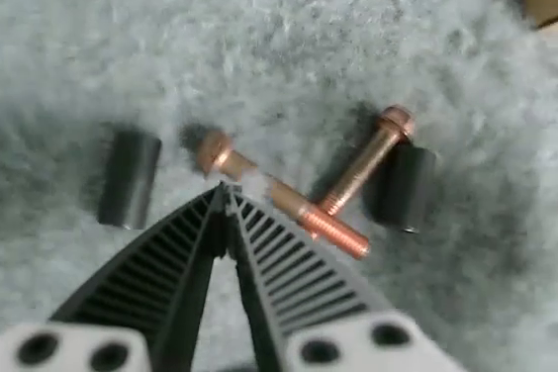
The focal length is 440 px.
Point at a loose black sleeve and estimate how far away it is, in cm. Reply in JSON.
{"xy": [127, 178], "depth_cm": 15.6}
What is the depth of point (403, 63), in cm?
20.4
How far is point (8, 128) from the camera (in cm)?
16.5
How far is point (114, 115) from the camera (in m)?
0.17
